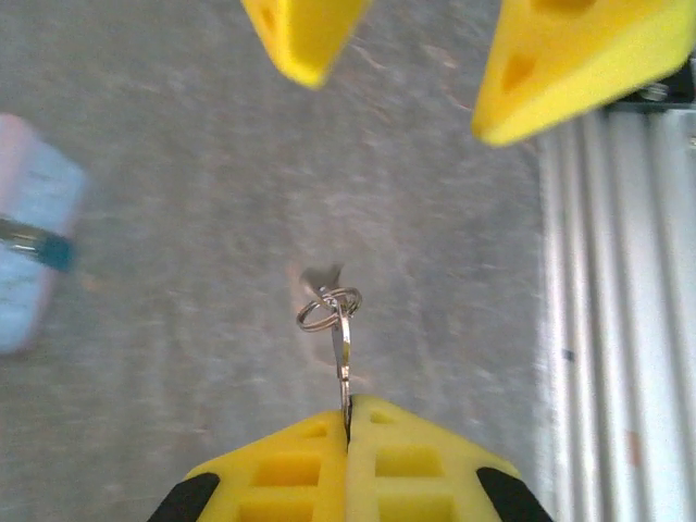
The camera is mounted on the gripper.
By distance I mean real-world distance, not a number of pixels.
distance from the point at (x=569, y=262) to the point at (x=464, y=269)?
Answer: Roughly 0.075 m
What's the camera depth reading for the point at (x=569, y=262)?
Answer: Roughly 0.309 m
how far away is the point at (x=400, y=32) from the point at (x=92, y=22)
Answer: Roughly 0.325 m
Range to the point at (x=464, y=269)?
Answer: Roughly 0.316 m
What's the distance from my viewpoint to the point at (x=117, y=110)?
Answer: Roughly 0.404 m
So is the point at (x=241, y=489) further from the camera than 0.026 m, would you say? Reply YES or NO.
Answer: YES
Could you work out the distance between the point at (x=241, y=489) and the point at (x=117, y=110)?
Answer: Roughly 0.436 m
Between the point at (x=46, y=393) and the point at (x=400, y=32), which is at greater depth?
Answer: The point at (x=400, y=32)
